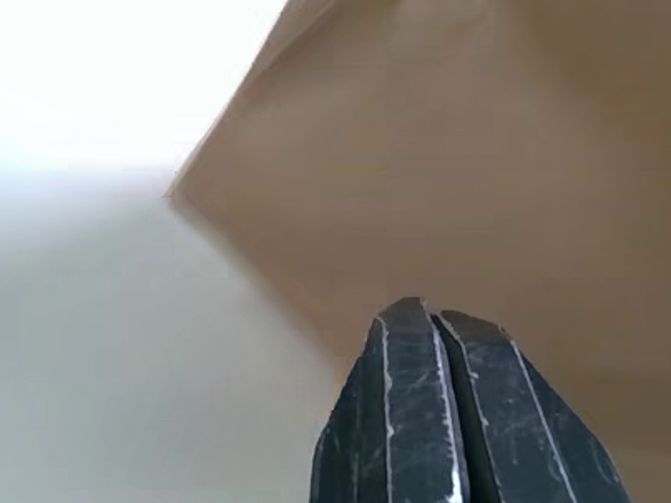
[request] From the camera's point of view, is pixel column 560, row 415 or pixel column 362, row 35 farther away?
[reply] Pixel column 362, row 35, by depth.
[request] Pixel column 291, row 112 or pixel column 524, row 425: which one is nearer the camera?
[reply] I'd say pixel column 524, row 425.
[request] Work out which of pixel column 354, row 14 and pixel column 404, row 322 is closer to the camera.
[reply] It's pixel column 404, row 322.
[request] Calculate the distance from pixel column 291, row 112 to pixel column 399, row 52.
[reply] Straight line: 1.2 inches.
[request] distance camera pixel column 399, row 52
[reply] About 5.7 inches.
